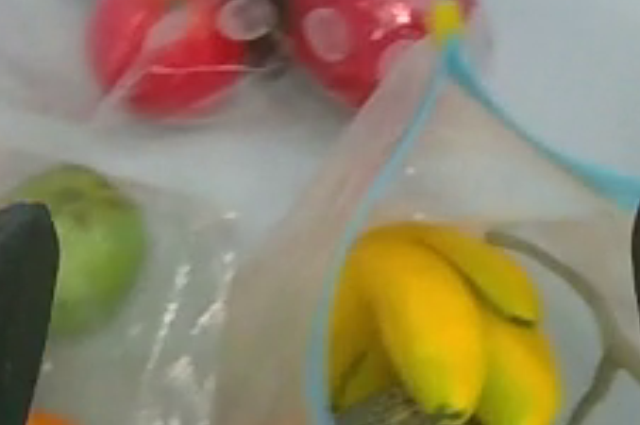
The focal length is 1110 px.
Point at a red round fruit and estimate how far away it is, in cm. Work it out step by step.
Pixel: (160, 49)
Opposite edges: (89, 42), (242, 42)
Apparent size = 242 - 89 = 153 px
True size ≈ 7.4 cm
Distance from the camera = focal length × true size / apparent size = 1110 × 7.4 / 153 = 53.7 cm
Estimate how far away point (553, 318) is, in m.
0.427
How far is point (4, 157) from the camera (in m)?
0.506
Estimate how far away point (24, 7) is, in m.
0.573
